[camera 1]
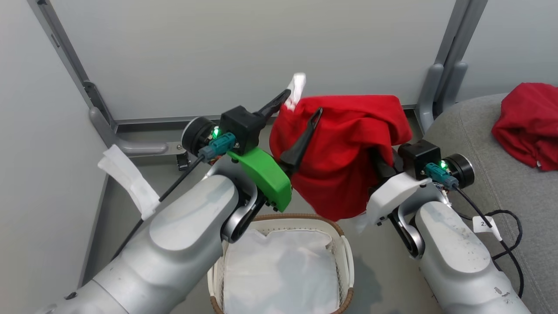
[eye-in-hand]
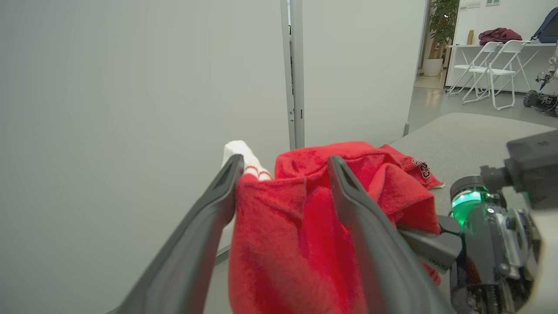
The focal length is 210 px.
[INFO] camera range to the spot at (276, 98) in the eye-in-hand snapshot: 73.4 cm
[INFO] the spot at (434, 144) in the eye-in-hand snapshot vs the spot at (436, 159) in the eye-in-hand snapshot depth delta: 10.3 cm
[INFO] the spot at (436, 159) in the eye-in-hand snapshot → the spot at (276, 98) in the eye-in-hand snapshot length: 55.0 cm
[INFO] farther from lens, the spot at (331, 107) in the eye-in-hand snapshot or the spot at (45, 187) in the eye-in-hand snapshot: The spot at (331, 107) in the eye-in-hand snapshot
